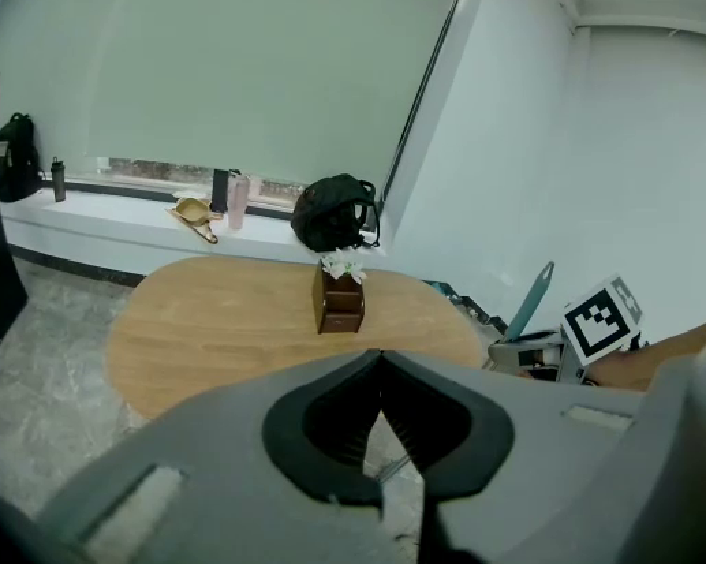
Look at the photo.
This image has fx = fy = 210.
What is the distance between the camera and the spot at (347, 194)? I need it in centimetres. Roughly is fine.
The range from the camera to the spot at (347, 194) is 83 cm.
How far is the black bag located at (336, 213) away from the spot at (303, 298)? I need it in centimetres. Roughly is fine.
A straight line from the black bag located at (336, 213) to the spot at (303, 298) would be 45 cm long.
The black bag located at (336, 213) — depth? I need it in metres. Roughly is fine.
In camera coordinates, the black bag located at (336, 213) has a depth of 0.86 m.
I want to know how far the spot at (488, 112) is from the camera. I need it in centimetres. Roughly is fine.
In camera coordinates, the spot at (488, 112) has a depth of 73 cm.
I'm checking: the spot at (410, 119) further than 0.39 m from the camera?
yes
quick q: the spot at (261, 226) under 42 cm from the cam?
no
